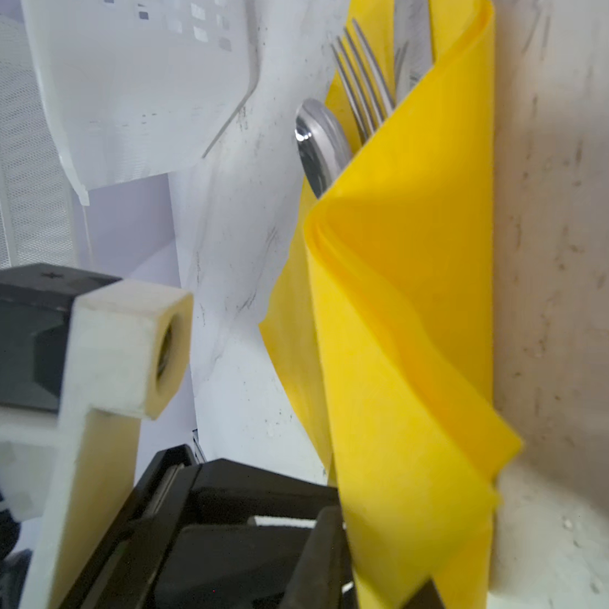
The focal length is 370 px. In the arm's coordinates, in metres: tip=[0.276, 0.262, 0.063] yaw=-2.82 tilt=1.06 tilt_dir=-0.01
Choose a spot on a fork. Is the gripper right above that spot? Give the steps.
Fork: pixel (365, 80)
Going straight down, the gripper lands at: (475, 468)
Offset right in the picture ≈ -0.046 m
Offset up in the picture ≈ 0.118 m
Picture right, in the arm's axes = (cos(yaw), sin(yaw)) = (cos(-2.82), sin(-2.82)) = (-0.949, -0.316)
Picture up, in the arm's axes = (-sin(yaw), cos(yaw)) = (0.316, -0.949)
Move = offset right * picture right + offset up * picture up = -0.046 * (-0.949, -0.316) + 0.118 * (0.316, -0.949) = (0.081, -0.097) m
Goal = tip + move = (0.276, 0.262) + (0.081, -0.097) = (0.357, 0.165) m
Length of the move = sqrt(0.081^2 + (-0.097)^2) = 0.126 m
Lined up (within 0.02 m)? 0.126 >= 0.02, so no
